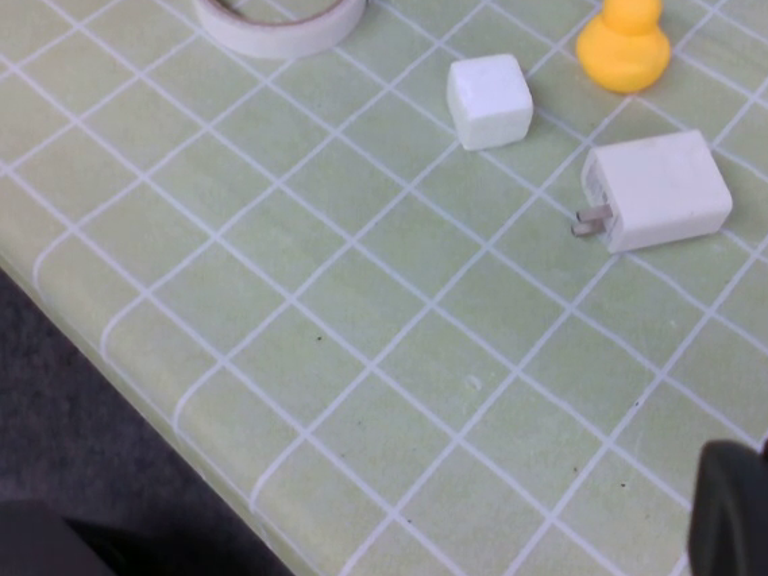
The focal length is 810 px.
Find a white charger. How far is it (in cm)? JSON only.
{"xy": [657, 190], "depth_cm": 36.9}
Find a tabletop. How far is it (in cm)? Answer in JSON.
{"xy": [406, 346], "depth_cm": 36.1}
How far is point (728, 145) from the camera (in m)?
0.420
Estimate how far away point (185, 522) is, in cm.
103.2
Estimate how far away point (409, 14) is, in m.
0.450
